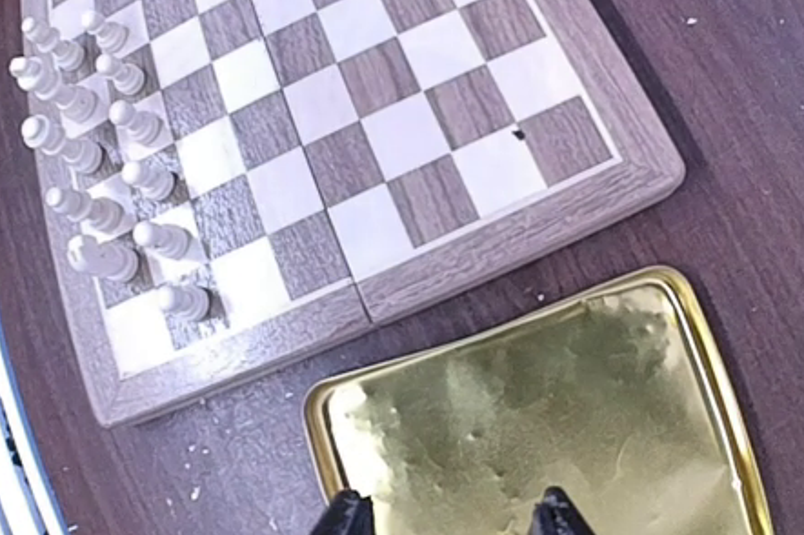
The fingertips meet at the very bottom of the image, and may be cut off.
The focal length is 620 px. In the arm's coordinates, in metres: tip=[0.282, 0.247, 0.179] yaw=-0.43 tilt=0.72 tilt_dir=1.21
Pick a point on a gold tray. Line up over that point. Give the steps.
Gold tray: pixel (599, 397)
Where the gripper would land: (475, 427)
Gap right in the picture ≈ 0.054 m
Gap up in the picture ≈ 0.010 m
Picture right, in the arm's axes = (cos(yaw), sin(yaw)) = (cos(-0.43), sin(-0.43)) = (0.909, -0.417)
Picture up, in the arm's axes = (-sin(yaw), cos(yaw)) = (0.417, 0.909)
Move = gap right × picture right + gap up × picture up = 0.054 × (0.909, -0.417) + 0.010 × (0.417, 0.909) = (0.053, -0.013) m
Goal = tip + move = (0.282, 0.247) + (0.053, -0.013) = (0.335, 0.234) m
Distance to move = √(0.053² + (-0.013)²) = 0.055 m
Lined up before the move (within 0.02 m)? 0.055 ≥ 0.02, so no
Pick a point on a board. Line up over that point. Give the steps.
Board: pixel (391, 93)
Where the gripper would land: (475, 427)
Gap right in the picture ≈ -0.031 m
Gap up in the picture ≈ 0.141 m
Picture right, in the arm's axes = (cos(yaw), sin(yaw)) = (cos(-0.43), sin(-0.43)) = (0.909, -0.417)
Picture up, in the arm's axes = (-sin(yaw), cos(yaw)) = (0.417, 0.909)
Move = gap right × picture right + gap up × picture up = -0.031 × (0.909, -0.417) + 0.141 × (0.417, 0.909) = (0.031, 0.141) m
Goal = tip + move = (0.282, 0.247) + (0.031, 0.141) = (0.313, 0.388) m
Distance to move = √(0.031² + 0.141²) = 0.144 m
Lined up before the move (within 0.02 m)? 0.144 ≥ 0.02, so no
